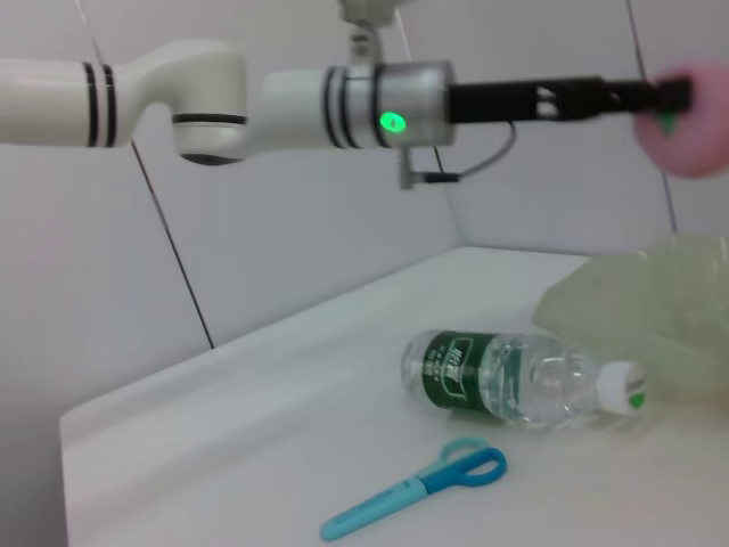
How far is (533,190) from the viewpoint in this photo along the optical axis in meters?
0.863

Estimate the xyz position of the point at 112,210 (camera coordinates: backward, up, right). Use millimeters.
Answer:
(-864, 80, -323)

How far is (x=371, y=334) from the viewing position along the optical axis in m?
0.785

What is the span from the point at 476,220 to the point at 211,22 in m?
0.447

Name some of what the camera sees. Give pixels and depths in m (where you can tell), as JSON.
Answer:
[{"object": "plate", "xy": [648, 307], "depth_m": 0.575}, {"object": "peach", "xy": [690, 119]}]

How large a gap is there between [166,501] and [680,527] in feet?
1.208

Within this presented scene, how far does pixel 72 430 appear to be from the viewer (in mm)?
771

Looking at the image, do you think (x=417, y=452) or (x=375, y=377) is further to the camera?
(x=375, y=377)

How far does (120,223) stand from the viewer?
870 millimetres

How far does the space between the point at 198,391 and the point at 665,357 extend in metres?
0.493

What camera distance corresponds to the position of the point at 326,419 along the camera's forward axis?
59.4cm

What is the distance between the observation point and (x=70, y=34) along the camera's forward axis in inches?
32.16

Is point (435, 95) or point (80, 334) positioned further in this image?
point (80, 334)

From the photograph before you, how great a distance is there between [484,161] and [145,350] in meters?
0.514

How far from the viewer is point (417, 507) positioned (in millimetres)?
426

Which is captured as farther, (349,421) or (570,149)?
(570,149)

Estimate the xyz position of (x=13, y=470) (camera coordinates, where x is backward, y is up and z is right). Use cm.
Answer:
(-85.9, -24.1, -44.3)

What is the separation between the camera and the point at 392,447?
0.511m
